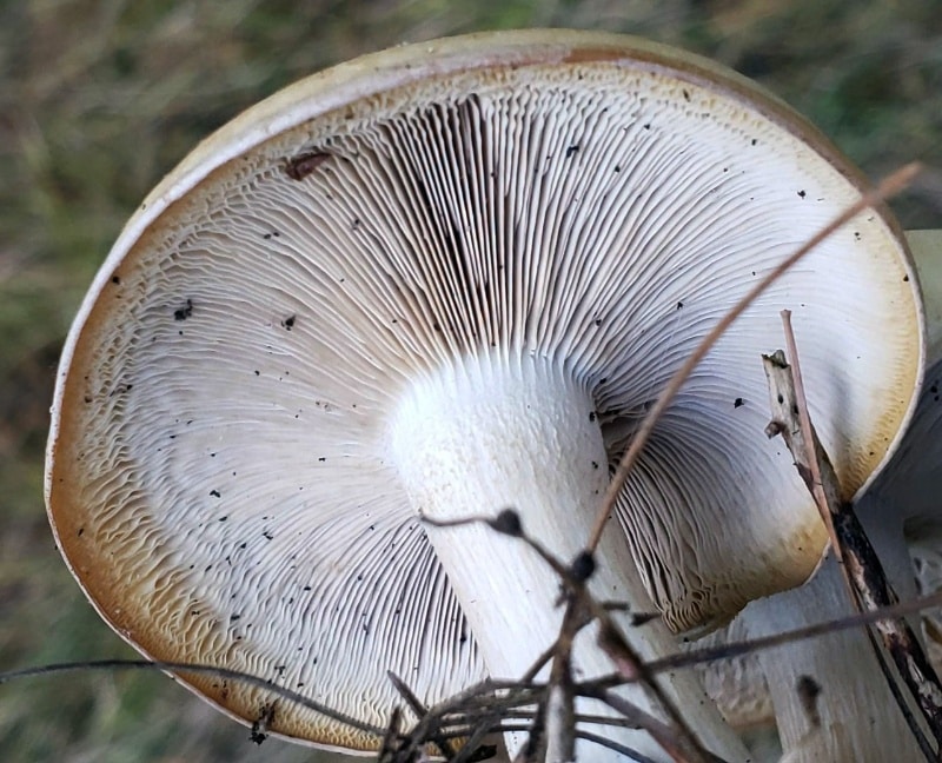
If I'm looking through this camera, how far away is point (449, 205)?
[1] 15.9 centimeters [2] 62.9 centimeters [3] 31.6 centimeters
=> 1
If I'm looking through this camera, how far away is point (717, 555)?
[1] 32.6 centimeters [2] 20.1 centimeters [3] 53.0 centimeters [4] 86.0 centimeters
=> 2
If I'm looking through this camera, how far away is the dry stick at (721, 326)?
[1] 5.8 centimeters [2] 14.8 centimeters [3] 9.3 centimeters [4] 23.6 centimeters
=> 2
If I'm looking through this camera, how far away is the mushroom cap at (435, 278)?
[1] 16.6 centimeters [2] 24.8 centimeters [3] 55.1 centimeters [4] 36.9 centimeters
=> 1
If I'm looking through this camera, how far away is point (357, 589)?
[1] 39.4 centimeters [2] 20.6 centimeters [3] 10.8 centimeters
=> 2
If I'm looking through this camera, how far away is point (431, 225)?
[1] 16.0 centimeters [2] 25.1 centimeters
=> 1
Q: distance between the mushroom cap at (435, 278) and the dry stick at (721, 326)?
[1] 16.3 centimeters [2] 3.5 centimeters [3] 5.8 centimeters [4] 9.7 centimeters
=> 2
